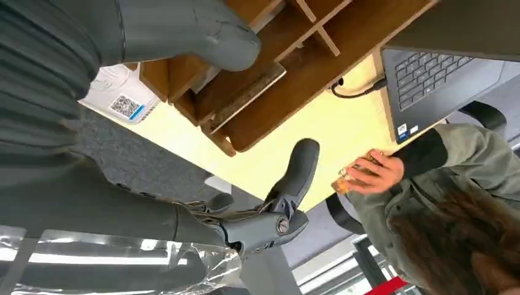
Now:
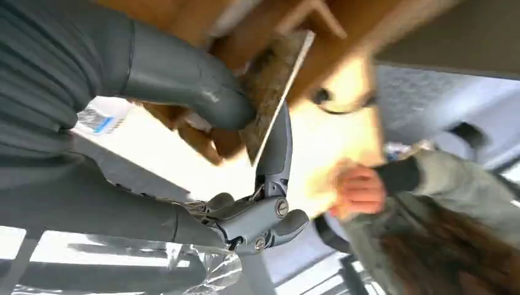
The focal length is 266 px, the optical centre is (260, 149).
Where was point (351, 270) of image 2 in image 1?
[366, 254]
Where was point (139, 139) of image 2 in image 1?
[165, 125]
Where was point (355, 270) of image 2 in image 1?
[371, 253]
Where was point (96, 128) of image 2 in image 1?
[130, 115]
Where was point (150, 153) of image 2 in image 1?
[175, 138]
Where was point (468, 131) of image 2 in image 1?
[480, 109]
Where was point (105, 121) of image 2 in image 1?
[137, 109]
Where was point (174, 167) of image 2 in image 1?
[196, 150]
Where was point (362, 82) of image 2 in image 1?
[370, 66]
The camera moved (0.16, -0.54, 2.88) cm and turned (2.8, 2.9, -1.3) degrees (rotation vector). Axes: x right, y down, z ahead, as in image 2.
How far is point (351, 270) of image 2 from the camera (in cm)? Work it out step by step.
In image 1: (366, 254)
Lens distortion: small
With the camera's turn undone = (366, 254) rotated by (-2.8, -2.9, 1.3) degrees = (350, 269)
Shift in x = 350 − 351 = -1 px, too small to triangulate
Estimated depth ≈ 323.7 cm
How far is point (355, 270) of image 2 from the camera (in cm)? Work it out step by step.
In image 1: (371, 253)
Lens distortion: small
With the camera's turn undone = (371, 253) rotated by (-2.8, -2.9, 1.3) degrees = (355, 268)
Shift in y = 268 − 270 = -2 px, too small to triangulate
Estimated depth ≈ 324.5 cm
